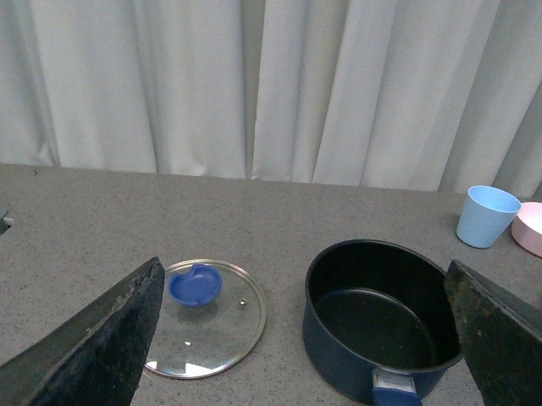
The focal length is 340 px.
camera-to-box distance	no box visible
farthest of the pot and point (202,52)	point (202,52)
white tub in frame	NO
lid position in the image	(207,317)
